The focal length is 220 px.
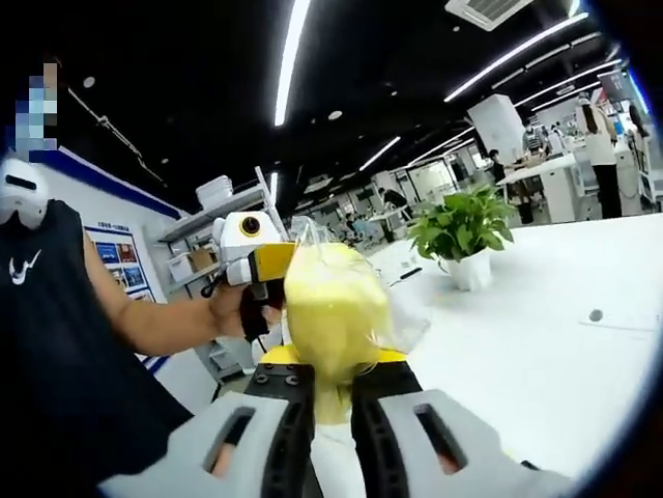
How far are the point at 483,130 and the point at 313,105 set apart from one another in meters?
4.160

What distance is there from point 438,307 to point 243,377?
2.435 metres

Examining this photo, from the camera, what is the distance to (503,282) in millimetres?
538

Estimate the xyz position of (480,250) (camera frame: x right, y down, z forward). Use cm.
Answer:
(44.6, 1.5, 55.5)

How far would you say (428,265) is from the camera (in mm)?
1052

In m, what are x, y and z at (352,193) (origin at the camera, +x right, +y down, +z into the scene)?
(0.569, -1.496, 6.156)

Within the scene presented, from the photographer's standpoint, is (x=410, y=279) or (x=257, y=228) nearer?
(x=257, y=228)

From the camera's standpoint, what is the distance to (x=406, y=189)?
18.321 feet

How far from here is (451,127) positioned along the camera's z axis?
184.48 inches

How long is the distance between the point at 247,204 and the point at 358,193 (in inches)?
166.30

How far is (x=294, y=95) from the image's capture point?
91.43 inches

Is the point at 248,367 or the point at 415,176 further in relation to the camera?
the point at 415,176

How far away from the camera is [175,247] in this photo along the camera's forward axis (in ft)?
8.288

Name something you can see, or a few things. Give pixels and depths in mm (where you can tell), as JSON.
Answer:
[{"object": "soft yellow silicone block", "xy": [326, 301]}, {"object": "potted plant", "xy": [462, 234], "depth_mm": 507}, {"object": "large white table", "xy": [539, 342]}]

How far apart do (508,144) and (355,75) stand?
3885 millimetres

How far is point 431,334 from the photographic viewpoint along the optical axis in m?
0.521

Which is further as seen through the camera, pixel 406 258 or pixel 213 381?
pixel 213 381

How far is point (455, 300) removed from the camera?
62.1 centimetres
